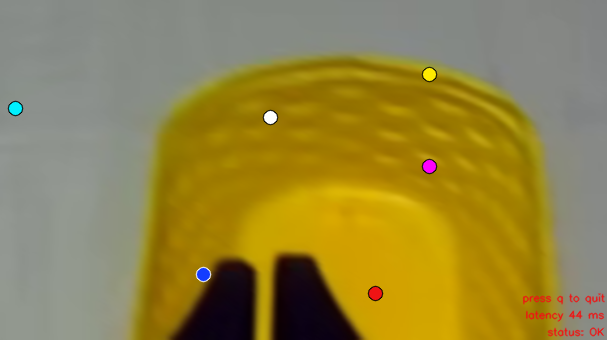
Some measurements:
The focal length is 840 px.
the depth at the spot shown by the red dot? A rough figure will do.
Close to 46 cm.
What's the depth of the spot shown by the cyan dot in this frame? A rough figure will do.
Somewhere near 53 cm.
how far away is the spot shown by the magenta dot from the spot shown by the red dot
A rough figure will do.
It comes to 8 cm.
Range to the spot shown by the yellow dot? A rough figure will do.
Around 40 cm.
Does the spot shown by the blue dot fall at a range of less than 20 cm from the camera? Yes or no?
no
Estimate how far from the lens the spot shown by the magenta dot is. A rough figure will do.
About 46 cm.
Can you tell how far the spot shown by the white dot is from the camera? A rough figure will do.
43 cm.
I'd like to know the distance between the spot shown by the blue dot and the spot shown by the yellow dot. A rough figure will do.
My estimate is 15 cm.
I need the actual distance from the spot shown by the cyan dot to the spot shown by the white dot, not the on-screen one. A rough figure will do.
Somewhere around 20 cm.
